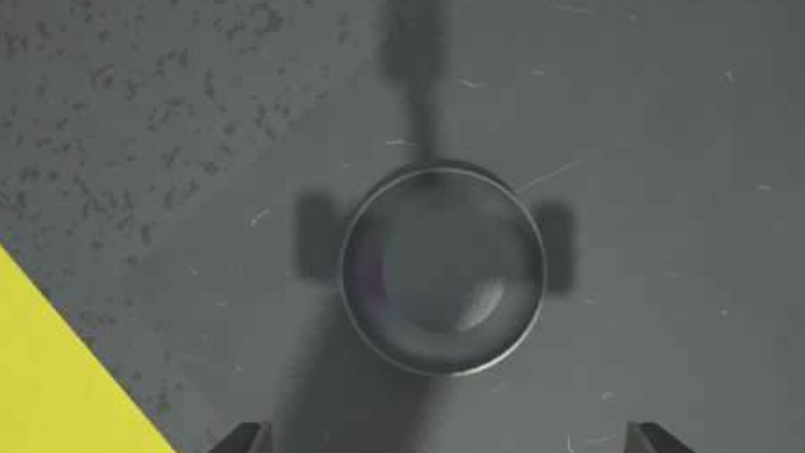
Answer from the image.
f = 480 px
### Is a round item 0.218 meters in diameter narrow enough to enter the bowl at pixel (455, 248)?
Nope

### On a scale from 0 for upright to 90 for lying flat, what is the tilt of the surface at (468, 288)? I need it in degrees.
90 deg

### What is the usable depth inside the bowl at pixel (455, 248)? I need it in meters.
0.021 meters

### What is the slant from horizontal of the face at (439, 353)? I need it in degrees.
45 deg

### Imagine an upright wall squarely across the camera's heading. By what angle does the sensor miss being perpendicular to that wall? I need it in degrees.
9 deg

